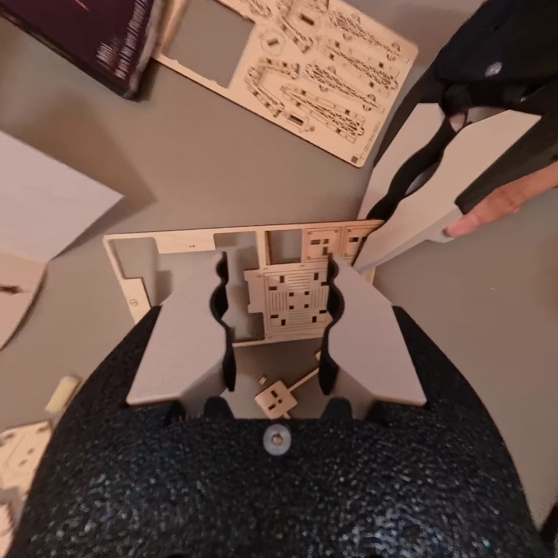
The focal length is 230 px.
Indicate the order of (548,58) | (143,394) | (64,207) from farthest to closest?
(64,207)
(548,58)
(143,394)

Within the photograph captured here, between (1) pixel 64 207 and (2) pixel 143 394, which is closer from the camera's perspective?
(2) pixel 143 394

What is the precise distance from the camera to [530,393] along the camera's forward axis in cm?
20.3

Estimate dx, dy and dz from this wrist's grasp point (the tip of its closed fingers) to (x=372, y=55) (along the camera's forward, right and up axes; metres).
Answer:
(0.012, 0.065, 0.142)

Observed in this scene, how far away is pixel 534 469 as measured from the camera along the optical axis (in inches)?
8.35

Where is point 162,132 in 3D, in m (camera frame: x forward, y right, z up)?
(0.164, -0.082, 0.102)

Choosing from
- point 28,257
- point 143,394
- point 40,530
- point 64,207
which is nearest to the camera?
point 40,530

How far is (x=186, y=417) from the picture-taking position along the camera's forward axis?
2.57 inches

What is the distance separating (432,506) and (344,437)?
0.02 meters

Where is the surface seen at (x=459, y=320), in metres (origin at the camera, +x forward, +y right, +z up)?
(0.192, 0.148, -0.034)

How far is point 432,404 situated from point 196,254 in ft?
0.53

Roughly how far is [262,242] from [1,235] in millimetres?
154

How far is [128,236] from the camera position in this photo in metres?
0.14

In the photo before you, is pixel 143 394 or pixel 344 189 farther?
pixel 344 189

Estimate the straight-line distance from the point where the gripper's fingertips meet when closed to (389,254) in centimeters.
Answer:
6.6

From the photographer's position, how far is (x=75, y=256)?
0.17 m

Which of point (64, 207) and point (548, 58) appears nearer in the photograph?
point (548, 58)

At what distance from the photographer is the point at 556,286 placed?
19.3 cm

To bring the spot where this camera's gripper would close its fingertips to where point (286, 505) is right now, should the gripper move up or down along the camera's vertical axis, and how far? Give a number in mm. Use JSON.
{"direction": "down", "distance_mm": 54}

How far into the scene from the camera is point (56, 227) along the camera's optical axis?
0.14 metres

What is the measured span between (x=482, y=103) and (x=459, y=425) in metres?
0.16

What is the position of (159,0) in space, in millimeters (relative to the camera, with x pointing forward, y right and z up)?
(145, -74, 173)

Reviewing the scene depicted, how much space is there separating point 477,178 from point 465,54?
7.1 cm

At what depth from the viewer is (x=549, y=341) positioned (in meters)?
0.20

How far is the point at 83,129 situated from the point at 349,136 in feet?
0.61

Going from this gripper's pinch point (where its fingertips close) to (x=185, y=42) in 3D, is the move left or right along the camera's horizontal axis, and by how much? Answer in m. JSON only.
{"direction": "left", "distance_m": 0.063}

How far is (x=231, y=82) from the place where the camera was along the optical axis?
161mm
